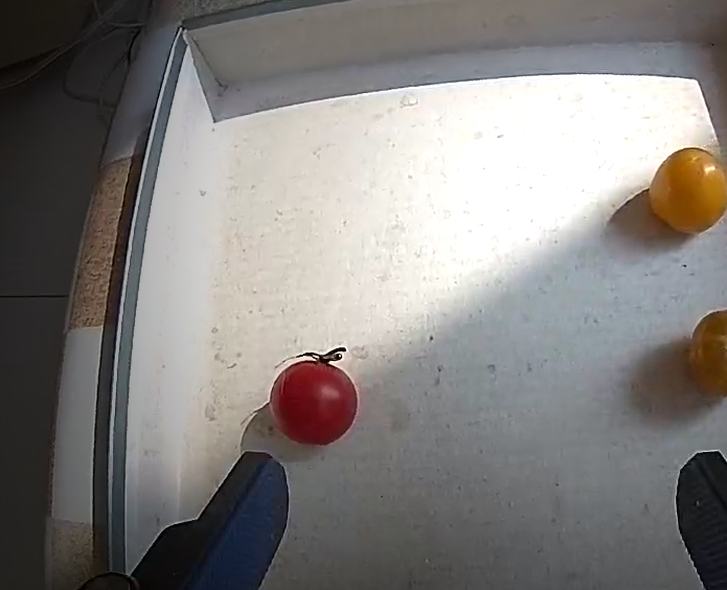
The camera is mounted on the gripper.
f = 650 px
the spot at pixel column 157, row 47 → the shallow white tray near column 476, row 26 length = 14 cm.
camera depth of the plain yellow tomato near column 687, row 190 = 16 cm.
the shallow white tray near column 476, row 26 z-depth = 20 cm.
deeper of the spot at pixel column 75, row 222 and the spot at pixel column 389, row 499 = The spot at pixel column 75, row 222.
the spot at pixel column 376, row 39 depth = 21 cm.
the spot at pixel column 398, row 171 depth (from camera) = 20 cm.
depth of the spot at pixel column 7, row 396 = 93 cm.
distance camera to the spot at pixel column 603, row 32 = 20 cm.
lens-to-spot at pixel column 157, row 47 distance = 25 cm.
